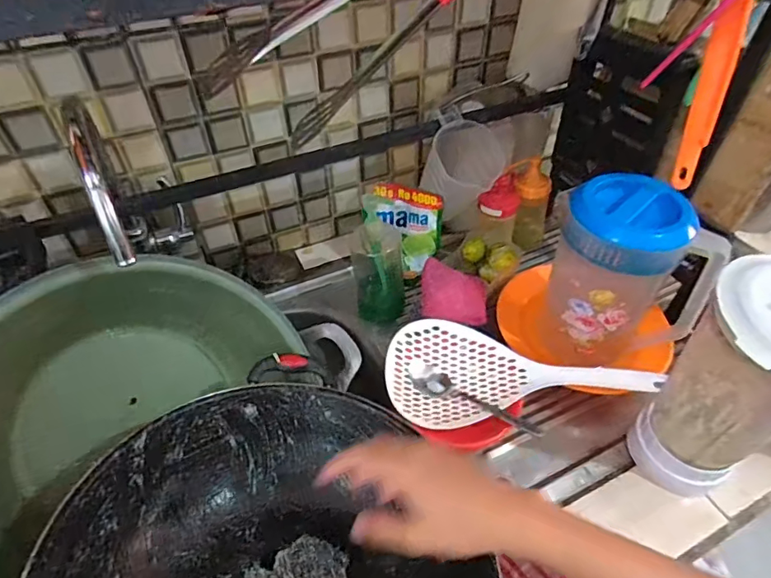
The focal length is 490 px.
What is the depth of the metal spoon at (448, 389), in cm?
55.7
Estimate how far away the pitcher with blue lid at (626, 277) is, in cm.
59.3
